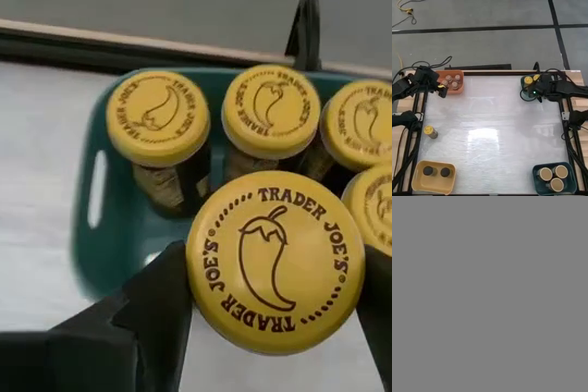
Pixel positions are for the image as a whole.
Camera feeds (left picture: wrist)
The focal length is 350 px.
The physical width of the yellow-lidded jar located at (275, 259) comes out to 0.046 m.
Out of the teal bin located at (110, 233) and the yellow-lidded jar located at (275, 259), the one further from the camera is the teal bin.
